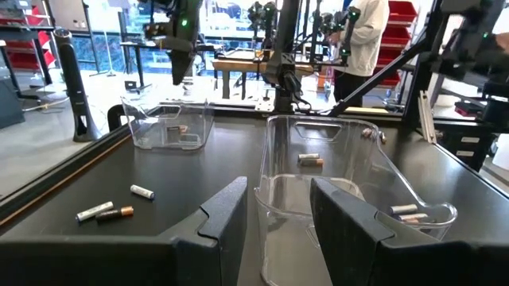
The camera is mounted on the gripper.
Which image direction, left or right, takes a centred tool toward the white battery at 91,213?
Left.
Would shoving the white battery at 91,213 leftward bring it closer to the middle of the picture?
No.
